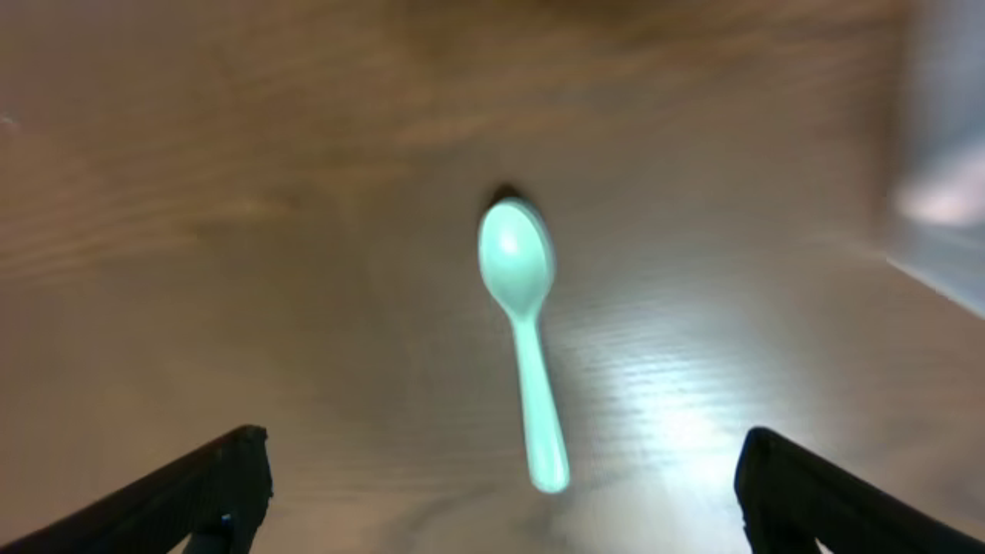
> gripper pushed 90 mm where it points... still short of the spoon at (514, 240)?
Yep
